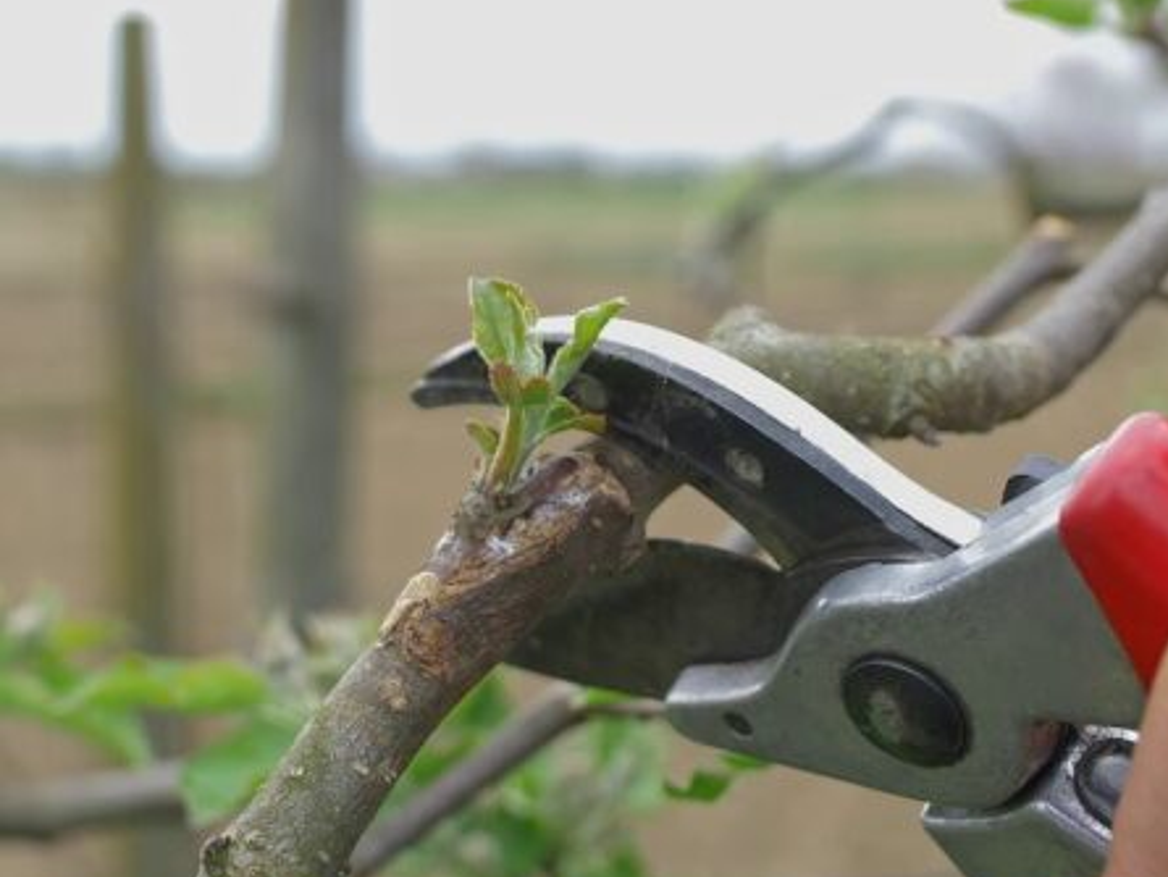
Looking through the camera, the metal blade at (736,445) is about 349 millimeters away.
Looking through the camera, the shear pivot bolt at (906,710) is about 354 millimeters away.
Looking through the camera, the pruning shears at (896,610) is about 348 millimeters away.
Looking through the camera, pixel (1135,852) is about 314 millimeters away.
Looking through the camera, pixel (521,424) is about 310 millimeters away.
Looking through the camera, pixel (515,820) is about 497 millimeters away.
